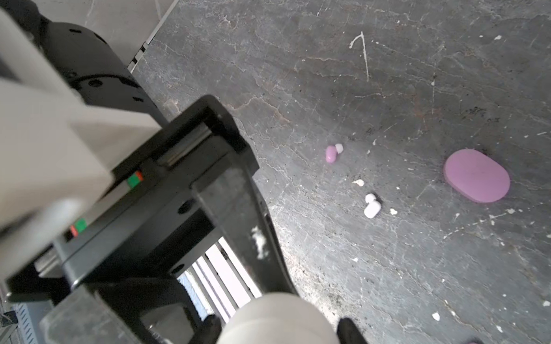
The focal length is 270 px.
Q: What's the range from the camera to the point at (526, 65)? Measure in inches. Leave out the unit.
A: 11.3
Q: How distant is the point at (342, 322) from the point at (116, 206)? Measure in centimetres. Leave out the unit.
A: 8.8
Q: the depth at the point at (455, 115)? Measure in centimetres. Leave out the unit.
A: 30.6
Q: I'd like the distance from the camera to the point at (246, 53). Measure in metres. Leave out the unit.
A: 0.443
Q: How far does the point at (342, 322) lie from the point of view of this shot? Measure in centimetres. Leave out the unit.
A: 8.7
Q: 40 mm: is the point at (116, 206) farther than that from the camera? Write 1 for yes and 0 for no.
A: 1
